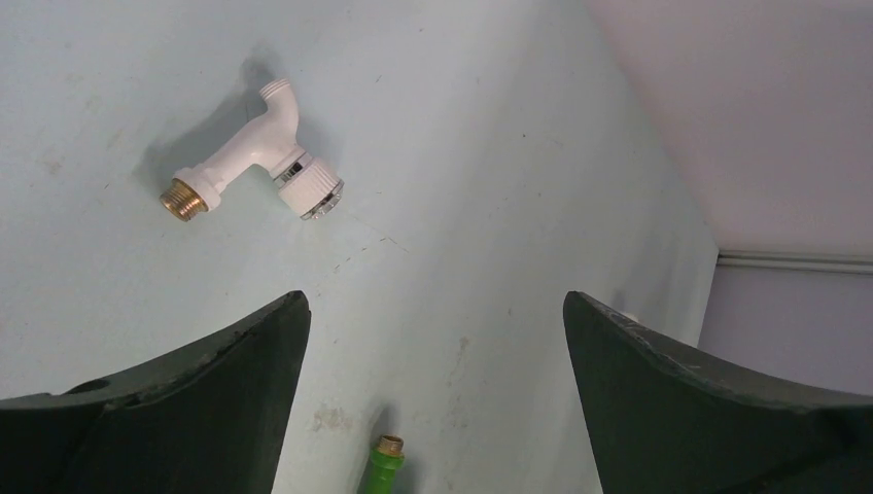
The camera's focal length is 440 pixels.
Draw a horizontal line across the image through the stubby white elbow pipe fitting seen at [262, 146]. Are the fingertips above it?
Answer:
No
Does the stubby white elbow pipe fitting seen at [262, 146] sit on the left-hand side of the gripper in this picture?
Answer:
Yes
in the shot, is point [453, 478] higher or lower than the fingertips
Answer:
Lower
